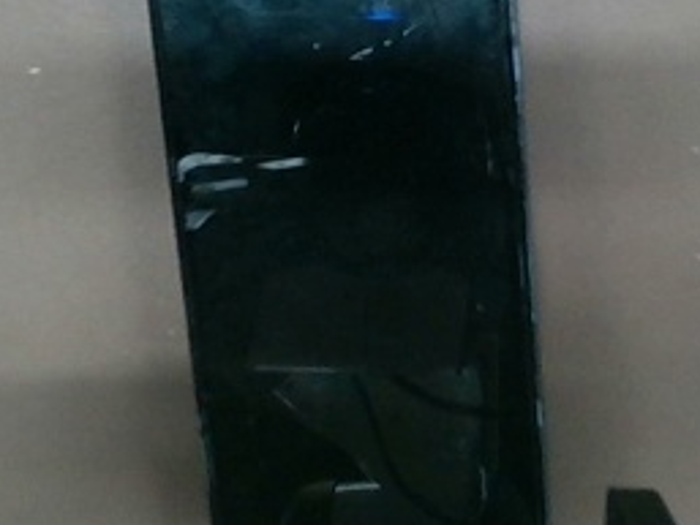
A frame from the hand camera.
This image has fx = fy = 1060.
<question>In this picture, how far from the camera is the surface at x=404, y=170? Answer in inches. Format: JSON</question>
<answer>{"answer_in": 7.7}</answer>
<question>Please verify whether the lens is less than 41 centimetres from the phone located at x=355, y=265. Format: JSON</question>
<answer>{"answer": true}</answer>
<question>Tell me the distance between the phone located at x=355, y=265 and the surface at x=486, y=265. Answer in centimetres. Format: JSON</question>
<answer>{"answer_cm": 2.5}</answer>
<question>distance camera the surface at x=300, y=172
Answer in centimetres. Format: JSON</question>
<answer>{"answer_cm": 19.8}</answer>
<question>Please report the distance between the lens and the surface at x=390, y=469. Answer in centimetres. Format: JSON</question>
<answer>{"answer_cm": 21.4}</answer>
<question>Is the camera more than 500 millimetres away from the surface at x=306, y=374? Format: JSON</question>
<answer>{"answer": false}</answer>
